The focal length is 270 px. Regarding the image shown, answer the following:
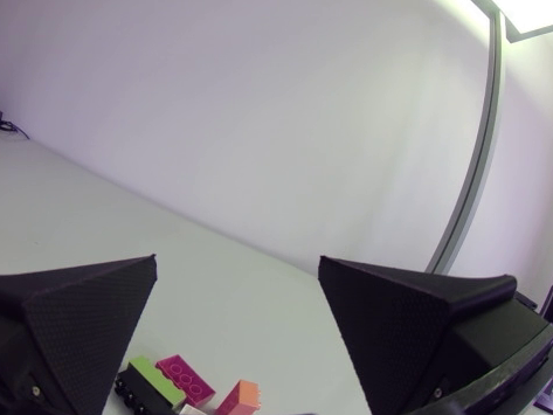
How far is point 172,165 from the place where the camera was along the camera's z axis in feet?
2.46

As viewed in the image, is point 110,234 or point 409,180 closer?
point 110,234

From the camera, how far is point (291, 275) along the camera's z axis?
72.5 centimetres

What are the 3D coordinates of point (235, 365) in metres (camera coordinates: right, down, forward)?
(-0.047, 0.208, 0.304)

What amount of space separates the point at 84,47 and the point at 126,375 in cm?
101.0

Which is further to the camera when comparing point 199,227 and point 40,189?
point 199,227

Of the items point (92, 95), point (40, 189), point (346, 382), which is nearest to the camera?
point (346, 382)

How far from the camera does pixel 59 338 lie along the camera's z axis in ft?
0.14

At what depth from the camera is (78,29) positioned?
0.61m

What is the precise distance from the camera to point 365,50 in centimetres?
72.9

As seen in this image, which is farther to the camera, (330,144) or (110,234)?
(330,144)

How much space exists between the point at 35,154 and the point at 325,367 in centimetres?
97.3

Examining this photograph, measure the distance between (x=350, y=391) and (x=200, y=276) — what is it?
345mm

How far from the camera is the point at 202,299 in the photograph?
42.0 centimetres

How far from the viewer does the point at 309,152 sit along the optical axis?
0.78 metres

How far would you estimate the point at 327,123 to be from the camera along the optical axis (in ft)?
2.52

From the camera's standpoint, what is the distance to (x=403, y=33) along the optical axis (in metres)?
0.72

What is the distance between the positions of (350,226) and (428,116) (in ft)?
1.58

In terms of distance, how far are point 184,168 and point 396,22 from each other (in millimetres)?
903

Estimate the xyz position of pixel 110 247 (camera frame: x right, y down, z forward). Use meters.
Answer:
(-0.299, 0.077, 0.414)

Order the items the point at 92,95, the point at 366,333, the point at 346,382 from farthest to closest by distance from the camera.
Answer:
1. the point at 92,95
2. the point at 346,382
3. the point at 366,333

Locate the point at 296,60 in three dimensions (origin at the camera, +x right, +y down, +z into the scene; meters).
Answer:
(0.072, -0.443, 0.720)

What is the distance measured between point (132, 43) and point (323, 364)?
1.00 meters
